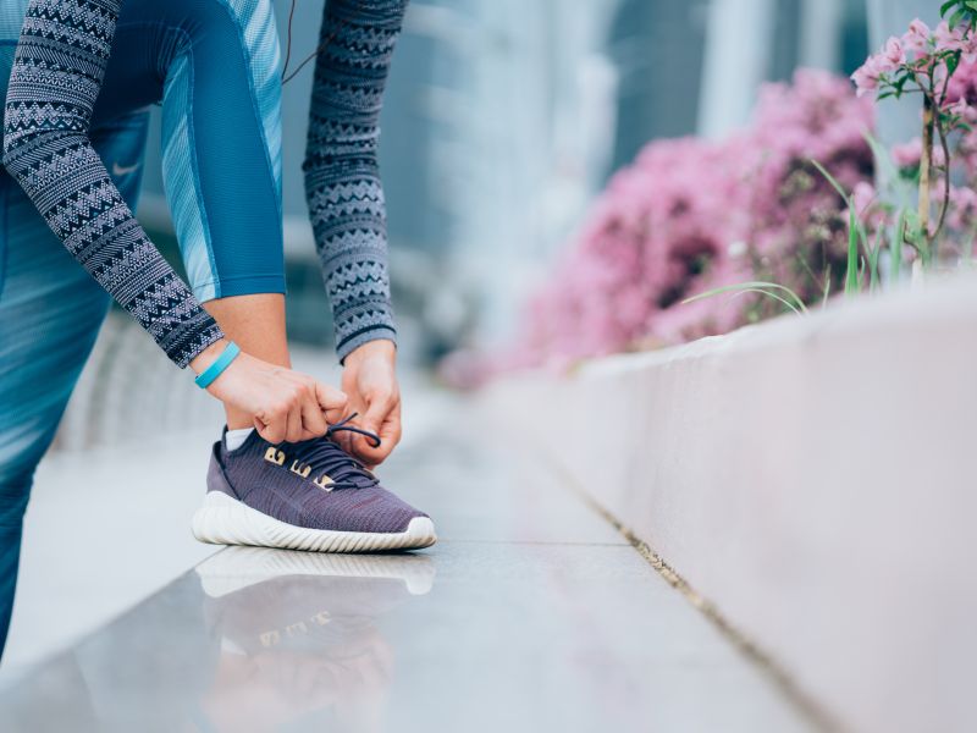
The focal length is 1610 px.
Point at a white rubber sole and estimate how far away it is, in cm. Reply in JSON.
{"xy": [283, 535], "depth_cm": 172.5}
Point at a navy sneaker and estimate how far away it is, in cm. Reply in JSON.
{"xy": [303, 500], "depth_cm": 170.4}
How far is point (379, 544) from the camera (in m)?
1.721
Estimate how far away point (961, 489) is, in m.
1.072
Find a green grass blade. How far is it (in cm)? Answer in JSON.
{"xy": [752, 287], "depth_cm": 189.3}
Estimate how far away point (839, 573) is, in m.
1.195
